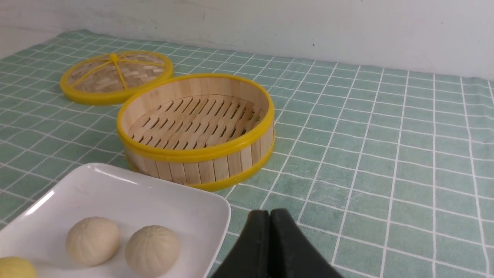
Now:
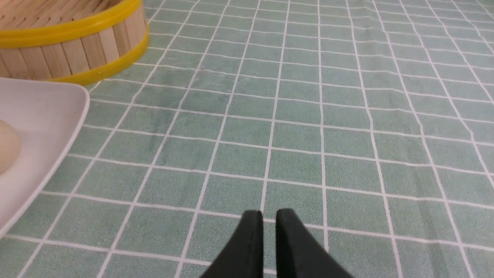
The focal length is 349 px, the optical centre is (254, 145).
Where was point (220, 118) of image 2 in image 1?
[335, 237]
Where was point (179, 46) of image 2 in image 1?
[299, 152]
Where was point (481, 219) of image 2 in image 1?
out of view
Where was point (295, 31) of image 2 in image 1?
[409, 141]
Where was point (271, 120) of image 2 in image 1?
[383, 247]
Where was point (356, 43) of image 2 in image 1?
[473, 161]
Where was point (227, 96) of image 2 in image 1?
[341, 213]
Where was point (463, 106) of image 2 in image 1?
out of view
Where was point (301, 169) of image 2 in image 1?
out of view
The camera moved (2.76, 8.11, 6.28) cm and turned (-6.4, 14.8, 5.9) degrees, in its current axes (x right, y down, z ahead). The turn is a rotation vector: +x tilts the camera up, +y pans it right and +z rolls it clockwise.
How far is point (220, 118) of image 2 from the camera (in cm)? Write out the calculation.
Match in image 1: (335, 237)
Lens distortion: small
With the camera's turn undone = (335, 237) rotated by (6.4, -14.8, -5.9) degrees = (249, 190)
Shift in y = 190 − 118 = 72 px
Pixels from centre = 190 − 145 = 45 px
Depth = (focal length × move down − pixels from centre × move ahead) / shift = (349 × 8.11 − 45 × 6.28) / 72 = (2830.39 − 282.6) / 72 = 2547.79 / 72 = 35.4 cm
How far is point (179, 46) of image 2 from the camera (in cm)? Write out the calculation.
Match in image 1: (299, 152)
Lens distortion: small
With the camera's turn undone = (299, 152) rotated by (6.4, -14.8, -5.9) degrees = (207, 113)
Shift in y = 113 − 46 = 67 px
Pixels from centre = 113 − 145 = -32 px
Depth = (focal length × move down − pixels from centre × move ahead) / shift = (349 × 8.11 − (-32) × 6.28) / 67 = (2830.39 − (-200.96)) / 67 = 3031.35 / 67 = 45.2 cm
